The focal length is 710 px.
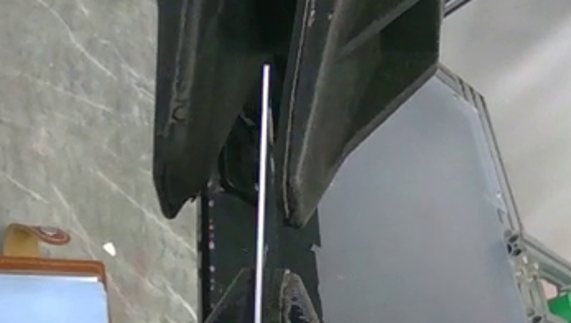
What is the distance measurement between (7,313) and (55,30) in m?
0.242

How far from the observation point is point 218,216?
1.844 ft

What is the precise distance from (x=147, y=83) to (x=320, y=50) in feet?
1.518

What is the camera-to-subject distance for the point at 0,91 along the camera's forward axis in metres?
0.476

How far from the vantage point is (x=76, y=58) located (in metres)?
0.542

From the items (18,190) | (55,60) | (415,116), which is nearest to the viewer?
(18,190)

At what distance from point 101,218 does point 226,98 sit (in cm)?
33.6

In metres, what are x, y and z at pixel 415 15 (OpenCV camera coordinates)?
(0.034, -0.037, 0.185)

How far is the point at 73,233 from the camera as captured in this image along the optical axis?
45.9 centimetres

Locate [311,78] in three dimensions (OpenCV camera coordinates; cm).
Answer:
(0.5, -1.6, 13.8)

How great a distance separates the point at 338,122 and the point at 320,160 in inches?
0.58

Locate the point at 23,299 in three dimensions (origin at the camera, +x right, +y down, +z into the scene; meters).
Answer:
(-0.145, 0.076, 0.392)

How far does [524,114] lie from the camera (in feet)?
4.763

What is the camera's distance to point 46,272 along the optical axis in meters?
0.412

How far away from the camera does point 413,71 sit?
0.186 m

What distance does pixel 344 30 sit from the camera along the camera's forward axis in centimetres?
14.9

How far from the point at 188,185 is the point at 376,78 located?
5.9 centimetres

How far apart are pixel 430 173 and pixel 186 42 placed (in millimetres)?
763

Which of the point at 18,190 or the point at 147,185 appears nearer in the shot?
the point at 18,190

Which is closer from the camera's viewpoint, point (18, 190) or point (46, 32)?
point (18, 190)

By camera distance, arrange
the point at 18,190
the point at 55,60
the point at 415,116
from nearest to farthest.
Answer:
the point at 18,190 < the point at 55,60 < the point at 415,116

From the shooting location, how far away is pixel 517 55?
1301 millimetres

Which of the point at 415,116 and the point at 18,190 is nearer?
the point at 18,190
